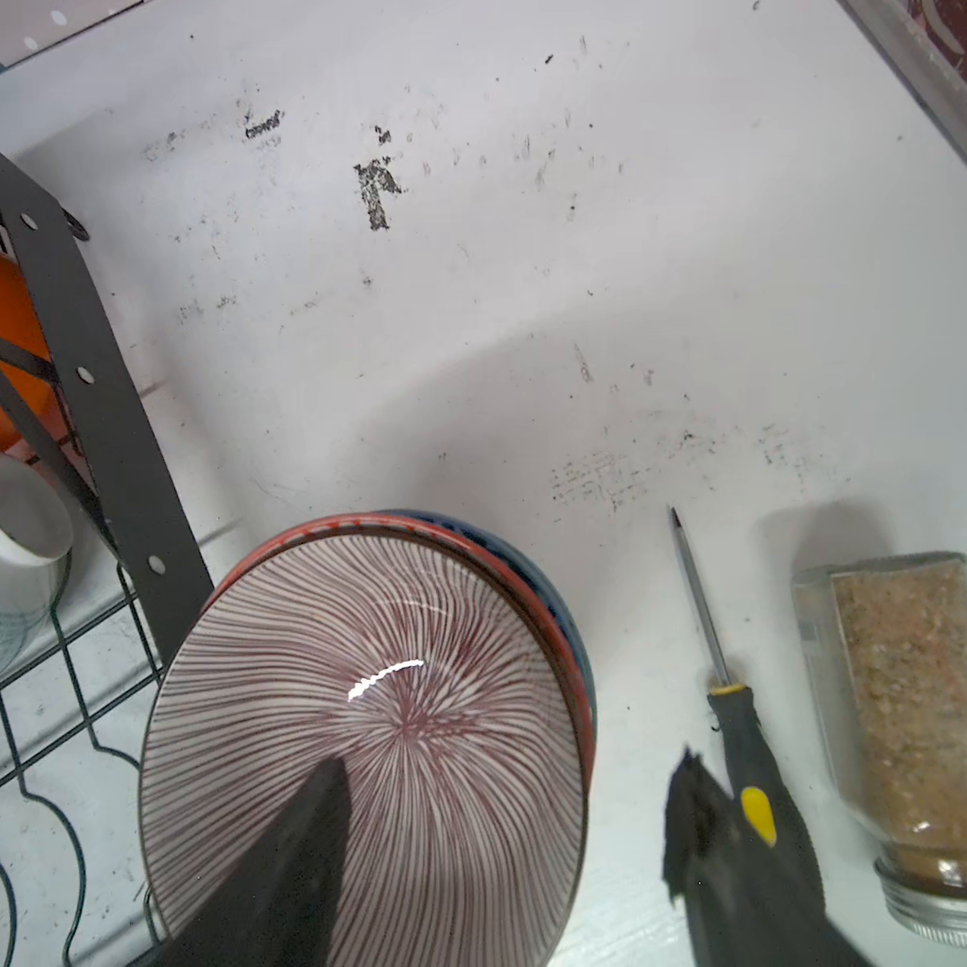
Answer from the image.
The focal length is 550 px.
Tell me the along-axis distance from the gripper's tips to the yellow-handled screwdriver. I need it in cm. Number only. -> 7.0
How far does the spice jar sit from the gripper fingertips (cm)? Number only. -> 16.4
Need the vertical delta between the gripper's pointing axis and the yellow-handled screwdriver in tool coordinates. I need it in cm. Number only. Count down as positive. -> 10.8
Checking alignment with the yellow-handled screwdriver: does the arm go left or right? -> right
